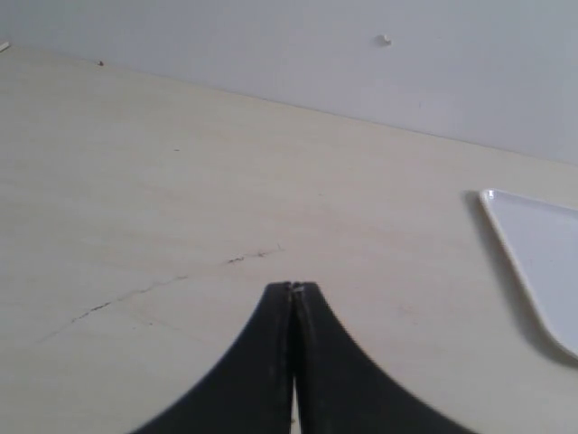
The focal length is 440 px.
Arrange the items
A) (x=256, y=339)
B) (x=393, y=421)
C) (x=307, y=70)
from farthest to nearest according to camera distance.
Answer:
(x=307, y=70), (x=256, y=339), (x=393, y=421)

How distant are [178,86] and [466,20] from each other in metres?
0.404

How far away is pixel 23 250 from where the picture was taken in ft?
1.126

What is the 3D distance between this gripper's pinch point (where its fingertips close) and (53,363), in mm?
226

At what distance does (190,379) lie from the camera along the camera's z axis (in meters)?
0.288

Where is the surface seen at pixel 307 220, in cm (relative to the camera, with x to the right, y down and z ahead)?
(2.0, 2.4, 45.1)

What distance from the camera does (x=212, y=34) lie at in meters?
0.617

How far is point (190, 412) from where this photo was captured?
0.063 m

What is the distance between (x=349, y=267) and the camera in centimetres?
40.8

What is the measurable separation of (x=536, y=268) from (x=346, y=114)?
34.0cm

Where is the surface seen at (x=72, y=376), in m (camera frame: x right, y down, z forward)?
(-0.131, 0.109, 0.274)

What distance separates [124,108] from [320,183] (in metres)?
0.260

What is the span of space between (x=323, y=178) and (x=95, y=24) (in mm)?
383

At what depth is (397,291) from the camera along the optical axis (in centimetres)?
39.5

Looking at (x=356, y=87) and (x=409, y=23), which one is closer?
(x=409, y=23)

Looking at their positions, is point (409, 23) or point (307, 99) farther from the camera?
point (307, 99)

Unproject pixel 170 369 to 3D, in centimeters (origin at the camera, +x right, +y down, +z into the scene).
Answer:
(-7.6, 11.2, 29.1)

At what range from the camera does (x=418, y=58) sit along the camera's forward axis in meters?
0.631

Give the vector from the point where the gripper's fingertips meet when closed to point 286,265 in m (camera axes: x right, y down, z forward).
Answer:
(-0.002, 0.029, 0.272)

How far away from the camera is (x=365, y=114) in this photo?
0.684 m

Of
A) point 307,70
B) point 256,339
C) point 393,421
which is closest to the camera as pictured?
point 393,421

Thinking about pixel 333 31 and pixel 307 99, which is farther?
pixel 307 99

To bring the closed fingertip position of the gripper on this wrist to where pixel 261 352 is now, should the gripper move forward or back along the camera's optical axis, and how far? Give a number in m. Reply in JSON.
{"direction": "back", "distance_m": 0.038}

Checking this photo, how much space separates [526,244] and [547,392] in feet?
0.640

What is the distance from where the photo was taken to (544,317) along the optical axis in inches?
15.63

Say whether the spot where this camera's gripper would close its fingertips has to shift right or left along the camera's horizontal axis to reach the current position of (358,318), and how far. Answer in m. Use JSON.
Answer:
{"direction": "right", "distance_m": 0.055}

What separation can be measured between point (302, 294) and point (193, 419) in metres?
0.050
